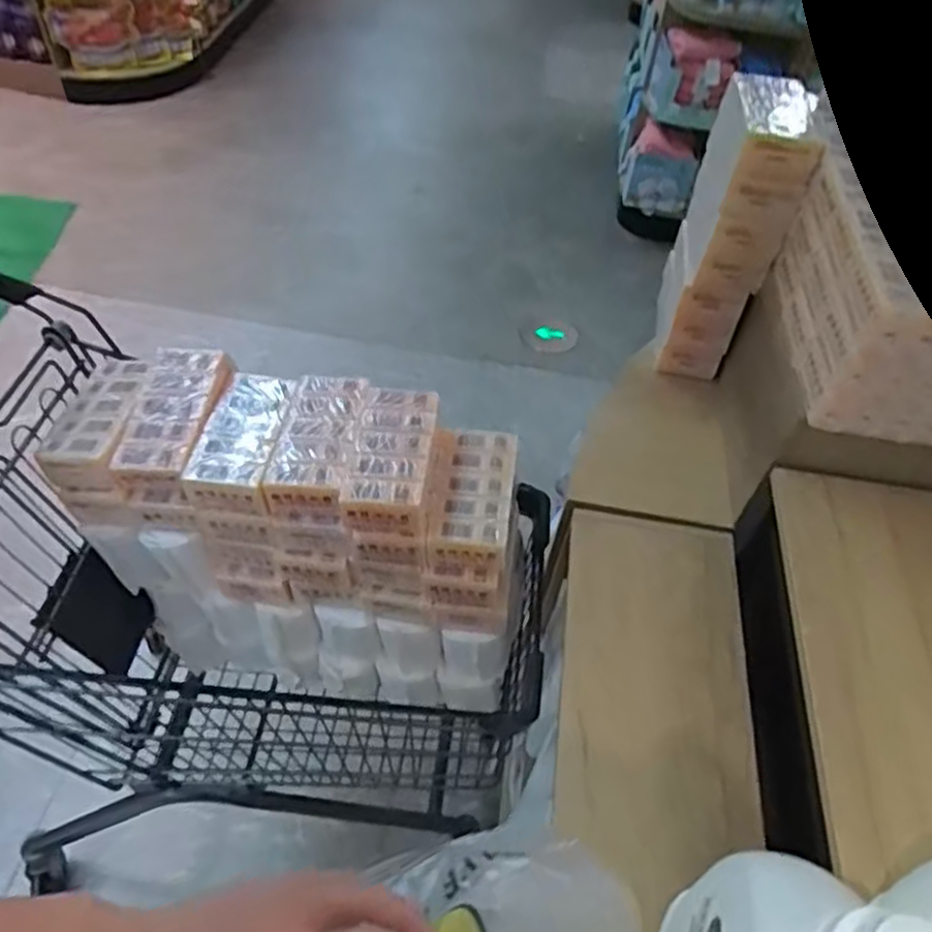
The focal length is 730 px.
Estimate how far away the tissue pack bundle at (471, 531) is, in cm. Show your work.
Edge pixels: (474, 430), (466, 628)
Real span ≈ 23.7 cm
Span in the image = √((474 - 466)² + (628 - 430)²) = 198 px
Depth = focal length · real span / span in the image = 730 · 23.7 / 198 = 87.4 cm
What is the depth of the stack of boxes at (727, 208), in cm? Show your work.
Edge pixels: (787, 78), (686, 376)
Real span ≈ 44.0 cm
Span in the image = √((787 - 686)² + (376 - 78)²) = 315 px
Depth = focal length · real span / span in the image = 730 · 44.0 / 315 = 102.0 cm
